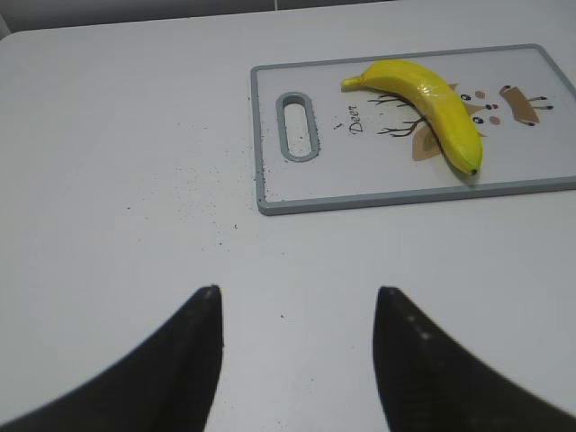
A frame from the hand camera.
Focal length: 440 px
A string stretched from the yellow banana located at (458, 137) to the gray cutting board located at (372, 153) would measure eight centimetres.
